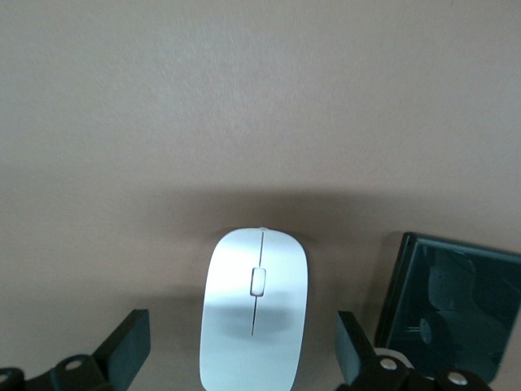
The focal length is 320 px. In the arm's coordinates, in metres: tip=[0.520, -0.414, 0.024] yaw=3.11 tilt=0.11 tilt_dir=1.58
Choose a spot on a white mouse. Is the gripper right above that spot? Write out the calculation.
White mouse: pixel (256, 322)
Going straight down, the gripper lands at: (244, 306)
Gap right in the image ≈ 0.006 m
Gap up in the image ≈ -0.010 m
Image right, in the arm's axes = (cos(yaw), sin(yaw)) = (cos(3.11), sin(3.11)) = (-1.000, 0.032)
Image up, in the arm's axes = (-sin(yaw), cos(yaw)) = (-0.032, -1.000)
Move = gap right * image right + gap up * image up = 0.006 * (-1.000, 0.032) + (-0.010) * (-0.032, -1.000) = (-0.006, 0.010) m
Goal = tip + move = (0.520, -0.414) + (-0.006, 0.010) = (0.514, -0.404) m
Distance to move = sqrt((-0.006)^2 + 0.010^2) = 0.012 m
Lined up (within 0.02 m)? 0.012 < 0.02, so yes
